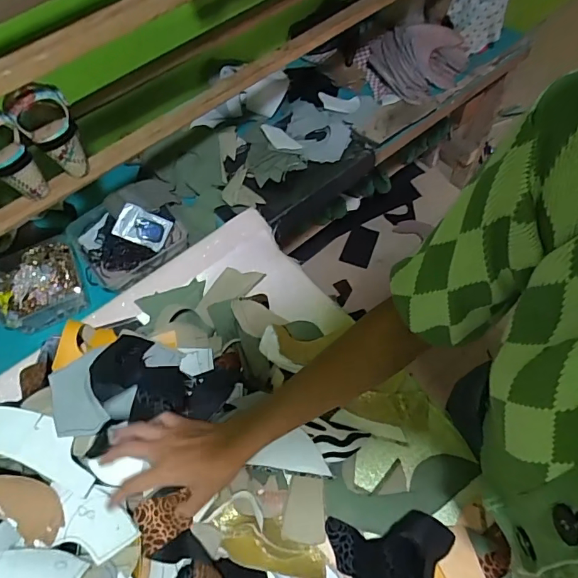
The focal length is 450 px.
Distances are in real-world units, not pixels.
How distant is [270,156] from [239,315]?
1.552 feet

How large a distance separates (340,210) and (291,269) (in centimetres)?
71.6

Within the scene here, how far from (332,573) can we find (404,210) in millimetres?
1407

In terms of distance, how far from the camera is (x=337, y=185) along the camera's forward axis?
3.405ft

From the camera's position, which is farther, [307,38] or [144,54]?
[144,54]

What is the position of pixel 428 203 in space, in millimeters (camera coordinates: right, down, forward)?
(525, -322, 1682)

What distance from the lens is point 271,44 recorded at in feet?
3.692

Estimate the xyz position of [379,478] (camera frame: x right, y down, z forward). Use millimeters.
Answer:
(119, 249, 598)

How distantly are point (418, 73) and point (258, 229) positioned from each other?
64.1 cm

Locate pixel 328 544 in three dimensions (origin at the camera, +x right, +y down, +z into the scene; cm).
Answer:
(4.8, 31.2, 55.7)

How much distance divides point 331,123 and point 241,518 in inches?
33.21

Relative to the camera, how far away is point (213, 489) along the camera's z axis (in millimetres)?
461

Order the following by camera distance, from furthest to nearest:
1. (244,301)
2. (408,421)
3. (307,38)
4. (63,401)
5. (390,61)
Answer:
1. (390,61)
2. (307,38)
3. (244,301)
4. (408,421)
5. (63,401)

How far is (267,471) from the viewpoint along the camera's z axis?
58.6 centimetres

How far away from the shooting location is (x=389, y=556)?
51.3 cm

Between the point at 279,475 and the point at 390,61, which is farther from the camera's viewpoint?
the point at 390,61

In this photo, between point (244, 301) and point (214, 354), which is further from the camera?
point (244, 301)

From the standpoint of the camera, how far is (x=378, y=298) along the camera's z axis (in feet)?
5.209

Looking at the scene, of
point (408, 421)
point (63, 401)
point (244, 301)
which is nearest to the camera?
point (63, 401)

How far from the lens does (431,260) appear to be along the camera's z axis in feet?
1.227

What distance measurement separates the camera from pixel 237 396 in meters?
0.618

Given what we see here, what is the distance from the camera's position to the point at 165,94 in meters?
1.089
